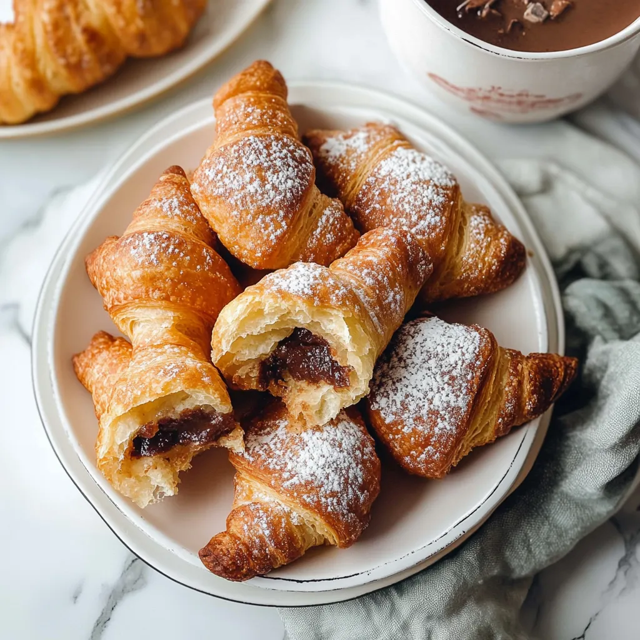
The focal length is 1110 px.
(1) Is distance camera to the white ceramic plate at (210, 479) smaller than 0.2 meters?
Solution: No.
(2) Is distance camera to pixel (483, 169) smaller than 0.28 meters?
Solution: No.
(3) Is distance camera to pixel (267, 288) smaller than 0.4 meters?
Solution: No.
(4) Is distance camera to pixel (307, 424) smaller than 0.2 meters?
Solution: No.
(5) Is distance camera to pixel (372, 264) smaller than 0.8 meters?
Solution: Yes.
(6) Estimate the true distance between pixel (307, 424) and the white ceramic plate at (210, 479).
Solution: It's about 6.0 centimeters.
